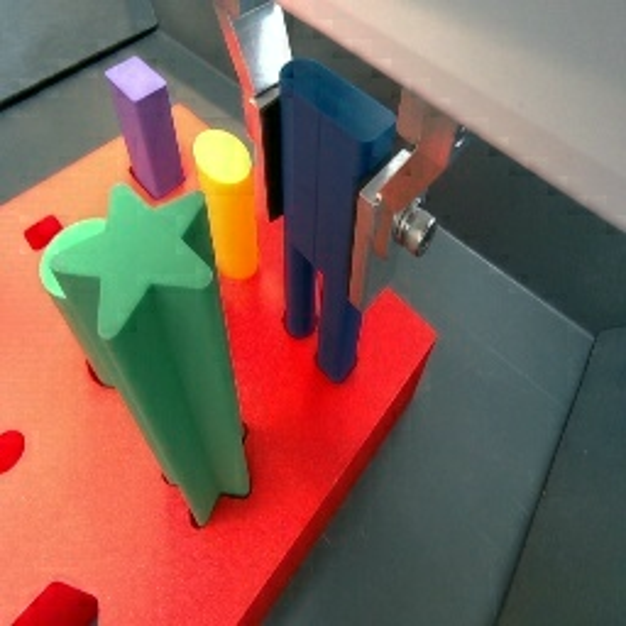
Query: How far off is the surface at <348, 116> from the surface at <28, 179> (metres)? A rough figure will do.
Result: 0.32
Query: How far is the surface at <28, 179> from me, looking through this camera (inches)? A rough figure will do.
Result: 12
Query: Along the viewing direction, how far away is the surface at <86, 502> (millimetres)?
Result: 154
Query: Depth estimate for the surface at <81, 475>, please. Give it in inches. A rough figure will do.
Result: 6
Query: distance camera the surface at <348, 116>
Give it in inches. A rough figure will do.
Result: 5
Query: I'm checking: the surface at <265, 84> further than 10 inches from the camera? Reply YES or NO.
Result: NO
